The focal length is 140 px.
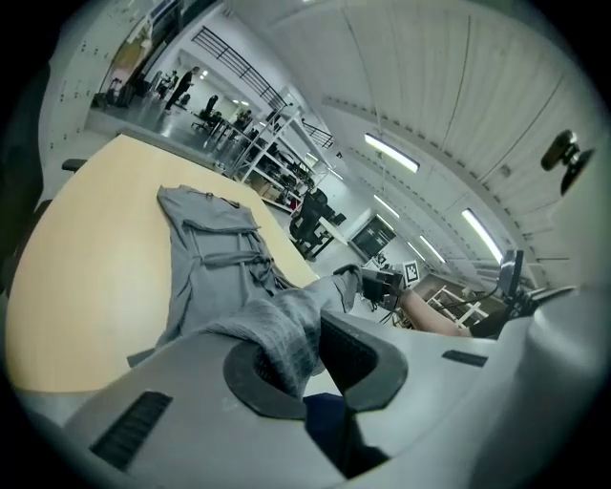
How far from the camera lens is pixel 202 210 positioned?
17.48 inches

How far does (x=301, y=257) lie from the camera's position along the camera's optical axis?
0.822m

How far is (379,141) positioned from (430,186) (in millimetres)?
1459

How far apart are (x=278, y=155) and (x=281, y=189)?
0.797m

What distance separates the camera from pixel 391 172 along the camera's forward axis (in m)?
3.309

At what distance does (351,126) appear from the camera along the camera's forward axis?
2.839 m

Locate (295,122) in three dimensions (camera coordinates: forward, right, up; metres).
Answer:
(2.243, -0.256, 2.263)

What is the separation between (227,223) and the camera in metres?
0.498

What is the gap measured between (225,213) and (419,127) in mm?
2647

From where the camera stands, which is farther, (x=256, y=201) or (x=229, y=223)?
(x=256, y=201)

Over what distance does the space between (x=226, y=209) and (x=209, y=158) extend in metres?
2.755

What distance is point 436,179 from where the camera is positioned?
2.011 meters

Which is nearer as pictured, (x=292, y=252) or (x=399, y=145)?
(x=292, y=252)

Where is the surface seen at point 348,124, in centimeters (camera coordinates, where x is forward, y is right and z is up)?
(283.4, 95.9, 285.3)

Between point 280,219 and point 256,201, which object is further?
point 280,219

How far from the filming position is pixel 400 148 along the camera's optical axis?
7.255ft

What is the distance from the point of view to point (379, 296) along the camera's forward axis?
37.8 centimetres
